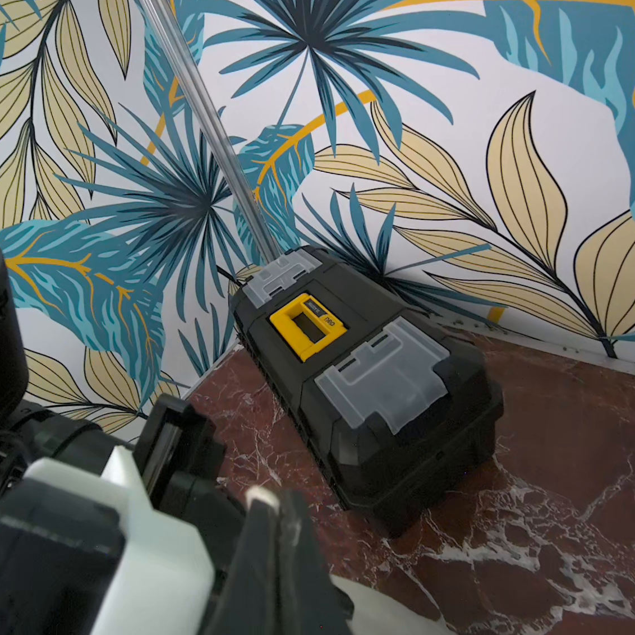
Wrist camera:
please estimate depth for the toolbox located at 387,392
Around 15.4in.
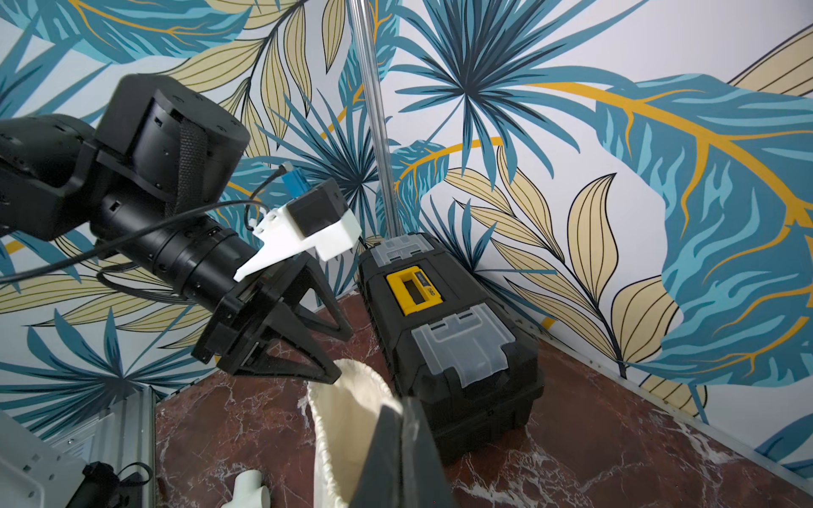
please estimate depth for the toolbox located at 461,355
Around 15.3in.
